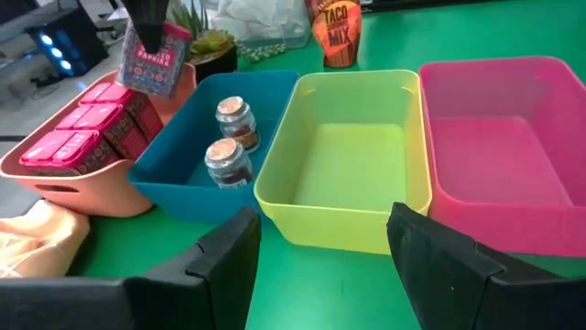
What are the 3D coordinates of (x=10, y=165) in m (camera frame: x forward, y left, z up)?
(0.301, 0.292, 0.003)

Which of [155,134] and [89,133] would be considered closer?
[89,133]

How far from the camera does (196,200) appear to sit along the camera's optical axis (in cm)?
26.4

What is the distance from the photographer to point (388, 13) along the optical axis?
612mm

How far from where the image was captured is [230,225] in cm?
8.6

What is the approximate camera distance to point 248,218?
91 millimetres

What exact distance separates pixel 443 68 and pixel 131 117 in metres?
0.349

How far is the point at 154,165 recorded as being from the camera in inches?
12.06

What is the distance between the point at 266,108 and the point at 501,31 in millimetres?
413

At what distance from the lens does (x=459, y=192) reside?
27.9cm

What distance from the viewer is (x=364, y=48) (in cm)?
51.7

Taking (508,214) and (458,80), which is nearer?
(508,214)

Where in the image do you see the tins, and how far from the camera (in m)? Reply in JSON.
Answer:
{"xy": [87, 133], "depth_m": 0.299}

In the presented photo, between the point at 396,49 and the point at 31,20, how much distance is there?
3750 mm

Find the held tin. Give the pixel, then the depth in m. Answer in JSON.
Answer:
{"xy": [156, 60], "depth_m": 0.325}

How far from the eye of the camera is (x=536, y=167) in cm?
28.4

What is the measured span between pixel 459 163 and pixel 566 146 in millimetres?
86

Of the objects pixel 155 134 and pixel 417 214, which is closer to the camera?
pixel 417 214

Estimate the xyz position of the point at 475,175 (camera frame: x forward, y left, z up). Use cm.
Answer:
(28.9, -17.7, -0.7)
